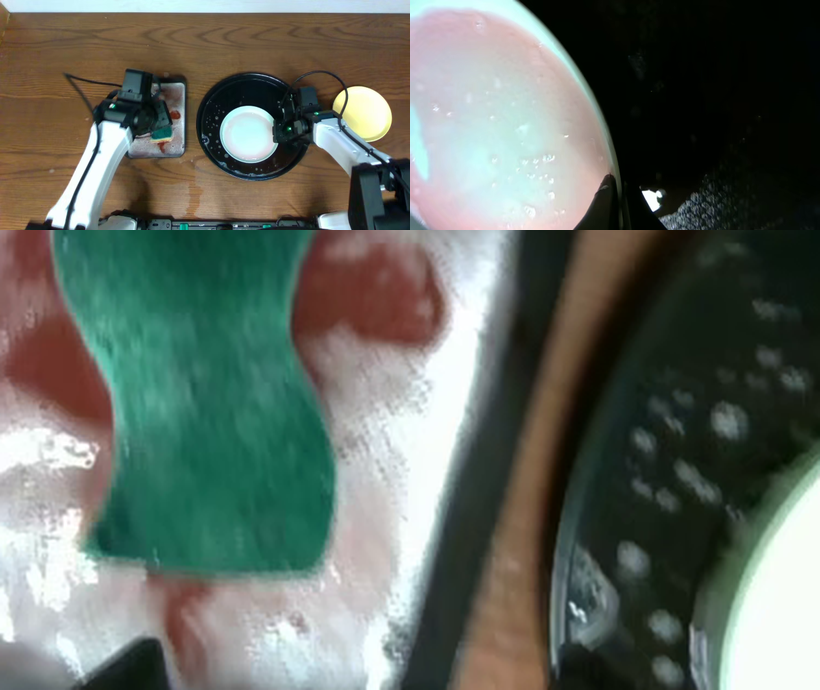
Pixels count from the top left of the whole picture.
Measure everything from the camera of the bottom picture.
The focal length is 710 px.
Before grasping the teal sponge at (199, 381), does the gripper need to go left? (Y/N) Y
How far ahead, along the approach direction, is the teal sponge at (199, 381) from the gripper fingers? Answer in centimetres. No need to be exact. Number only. 10
